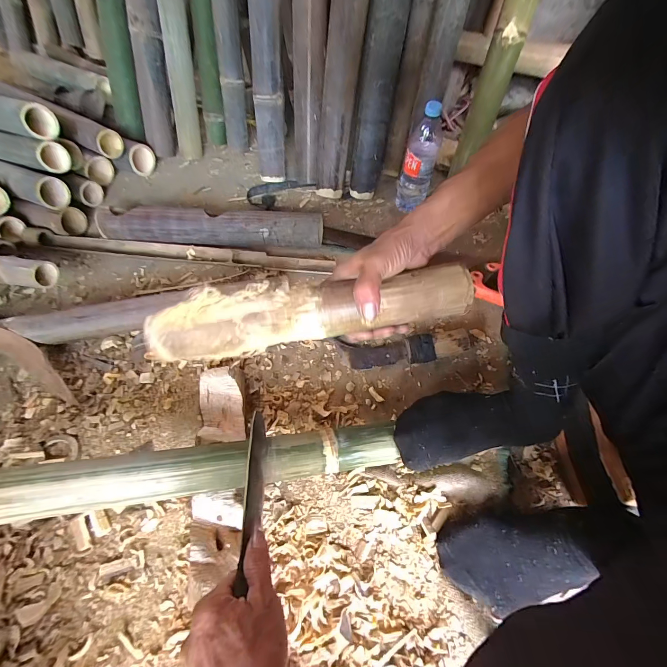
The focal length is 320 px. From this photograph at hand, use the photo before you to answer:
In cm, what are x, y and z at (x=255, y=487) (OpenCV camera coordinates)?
(-9.3, 18.2, 37.4)

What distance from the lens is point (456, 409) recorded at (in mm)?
438

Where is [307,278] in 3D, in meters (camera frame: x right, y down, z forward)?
(-0.056, -0.118, 0.676)

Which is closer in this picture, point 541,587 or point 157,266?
point 541,587

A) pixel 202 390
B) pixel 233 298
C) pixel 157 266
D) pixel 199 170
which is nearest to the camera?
pixel 233 298

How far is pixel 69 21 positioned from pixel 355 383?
166.6cm

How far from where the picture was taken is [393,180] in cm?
84.7

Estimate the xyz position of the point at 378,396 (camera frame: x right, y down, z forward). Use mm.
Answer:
(76, 107, 533)

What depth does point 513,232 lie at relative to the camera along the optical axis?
0.245 metres

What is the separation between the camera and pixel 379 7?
0.571 meters

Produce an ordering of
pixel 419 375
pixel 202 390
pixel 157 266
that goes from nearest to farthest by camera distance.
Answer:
pixel 202 390 → pixel 419 375 → pixel 157 266

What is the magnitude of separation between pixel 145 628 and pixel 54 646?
10.1cm

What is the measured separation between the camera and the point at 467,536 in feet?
1.358

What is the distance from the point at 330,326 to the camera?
34.6cm

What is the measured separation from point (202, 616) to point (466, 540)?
12.64 inches

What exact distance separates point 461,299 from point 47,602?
0.618 m

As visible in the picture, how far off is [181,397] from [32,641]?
32.0 centimetres

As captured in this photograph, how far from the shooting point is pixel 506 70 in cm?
61.6

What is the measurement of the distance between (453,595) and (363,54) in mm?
934

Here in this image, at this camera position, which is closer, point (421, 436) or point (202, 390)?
point (421, 436)

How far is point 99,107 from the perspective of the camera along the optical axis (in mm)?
901

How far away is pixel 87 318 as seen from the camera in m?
0.552
